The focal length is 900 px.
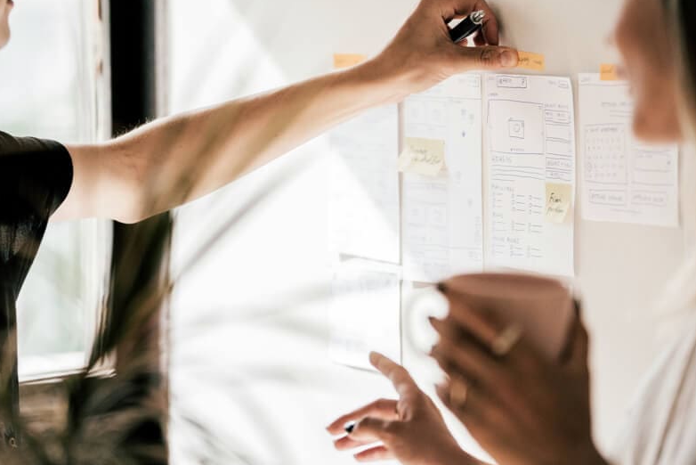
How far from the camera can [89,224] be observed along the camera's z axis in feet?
9.61

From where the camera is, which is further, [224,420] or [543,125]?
[224,420]

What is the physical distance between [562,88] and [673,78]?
50cm

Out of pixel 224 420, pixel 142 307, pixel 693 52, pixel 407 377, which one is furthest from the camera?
pixel 224 420

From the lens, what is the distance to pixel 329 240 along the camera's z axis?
7.36 feet

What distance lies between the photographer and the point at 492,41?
5.48 ft

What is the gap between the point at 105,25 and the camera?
2889 mm

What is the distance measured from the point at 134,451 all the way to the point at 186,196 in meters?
0.20

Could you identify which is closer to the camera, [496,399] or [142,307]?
[142,307]

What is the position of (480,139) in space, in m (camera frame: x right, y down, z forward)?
(0.26, -0.18, 1.80)

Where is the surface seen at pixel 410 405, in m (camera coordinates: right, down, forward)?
(0.10, 0.29, 1.52)

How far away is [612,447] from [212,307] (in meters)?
1.72

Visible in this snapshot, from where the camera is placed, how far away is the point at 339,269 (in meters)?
2.22

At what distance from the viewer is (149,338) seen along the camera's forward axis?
711mm

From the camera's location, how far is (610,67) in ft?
4.88

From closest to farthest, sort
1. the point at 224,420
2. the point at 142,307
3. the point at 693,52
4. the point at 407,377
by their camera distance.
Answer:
the point at 142,307, the point at 693,52, the point at 407,377, the point at 224,420

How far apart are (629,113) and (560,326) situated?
492mm

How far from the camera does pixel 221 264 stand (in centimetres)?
266

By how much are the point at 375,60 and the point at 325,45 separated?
1.52ft

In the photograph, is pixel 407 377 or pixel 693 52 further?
pixel 407 377

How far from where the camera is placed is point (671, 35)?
109 centimetres

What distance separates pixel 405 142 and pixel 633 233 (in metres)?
0.65

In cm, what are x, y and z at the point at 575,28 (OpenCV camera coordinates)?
(39, -35, 155)
